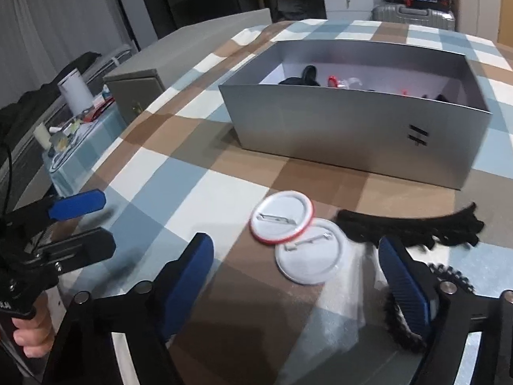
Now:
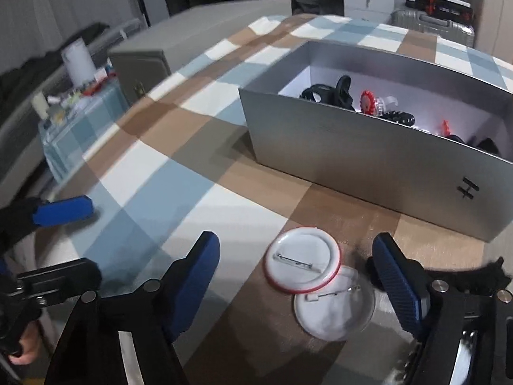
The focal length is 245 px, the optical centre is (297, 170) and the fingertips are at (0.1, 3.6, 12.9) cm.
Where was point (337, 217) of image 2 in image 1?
[311, 181]
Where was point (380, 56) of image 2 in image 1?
[342, 44]
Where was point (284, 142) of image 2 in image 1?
[260, 125]
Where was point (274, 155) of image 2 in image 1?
[256, 139]
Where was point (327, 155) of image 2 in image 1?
[299, 131]
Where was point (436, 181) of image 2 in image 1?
[389, 135]
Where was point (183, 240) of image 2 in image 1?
[182, 218]
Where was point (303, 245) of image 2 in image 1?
[281, 204]
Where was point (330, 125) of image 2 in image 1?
[298, 103]
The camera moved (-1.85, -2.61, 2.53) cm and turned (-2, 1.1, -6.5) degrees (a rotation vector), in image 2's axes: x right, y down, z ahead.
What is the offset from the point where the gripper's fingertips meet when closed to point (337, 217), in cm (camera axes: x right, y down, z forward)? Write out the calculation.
In image 1: (311, 181)
Lens distortion: small
Without the rotation = (311, 181) rotated by (2, -1.1, 6.5) degrees = (305, 174)
Disparity in y = 174 − 217 = -43 px
Pixels from centre = 174 − 170 = 4 px
Depth = (focal length × move down − pixels from centre × move ahead) / disparity = (245 × (-2.61) − 4 × 2.53) / (-43) = (-639.45 − 10.12) / (-43) = -649.57 / (-43) = 15.1 cm
Right of the camera = (x − centre x) × depth / focal length = (337 − 297) × 15.1 / 245 = 2.5 cm
Down from the camera = (y − centre y) × depth / focal length = (217 − 170) × 15.1 / 245 = 2.9 cm
Offset = (right, down, depth) − fingertips = (2.5, 2.9, 15.1) − (0.1, 3.6, 12.9) = (2.4, -0.7, 2.2) cm
Is that point where the fingertips would close? no
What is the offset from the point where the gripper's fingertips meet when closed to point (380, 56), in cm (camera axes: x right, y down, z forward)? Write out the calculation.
In image 1: (342, 44)
Lens distortion: too large to triangulate
Estimated depth ≈ 17.0 cm
Right of the camera ≈ 6.6 cm
Down from the camera ≈ -9.0 cm
Offset = (right, down, depth) − fingertips = (6.6, -9.0, 17.0) − (0.1, 3.6, 12.9) = (6.5, -12.6, 4.1) cm
Is that point where the fingertips would close? no
